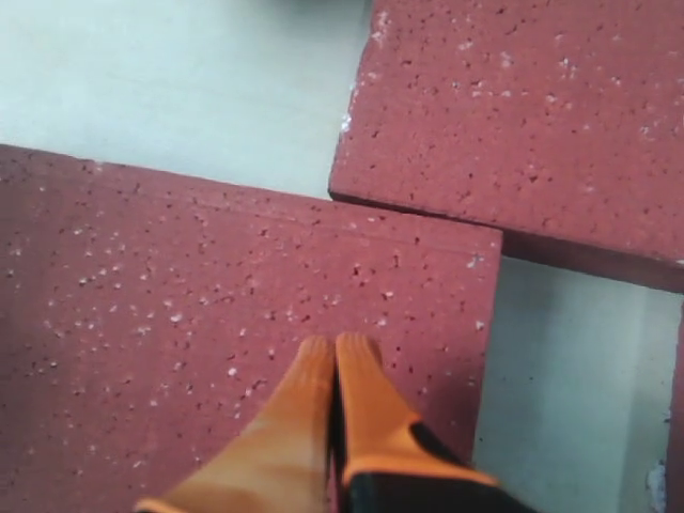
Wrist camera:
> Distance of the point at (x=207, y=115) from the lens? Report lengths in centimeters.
22.8
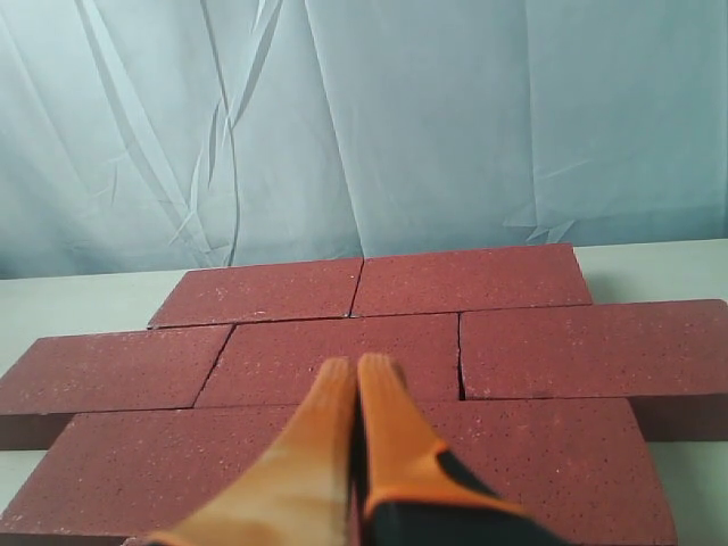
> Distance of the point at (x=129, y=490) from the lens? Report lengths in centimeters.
43.8
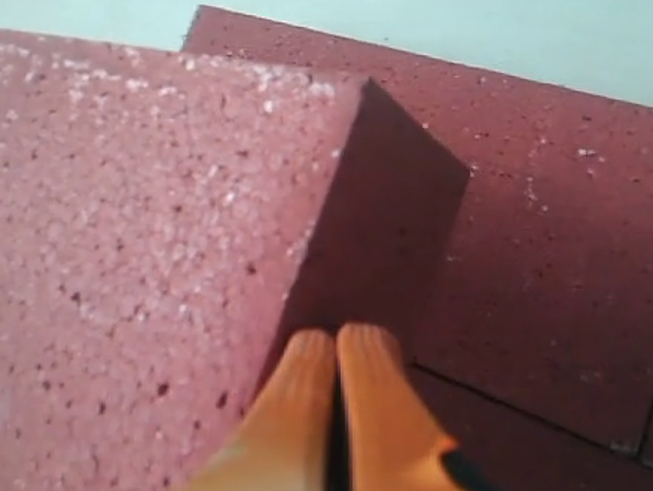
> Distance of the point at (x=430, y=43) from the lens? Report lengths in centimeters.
32.9
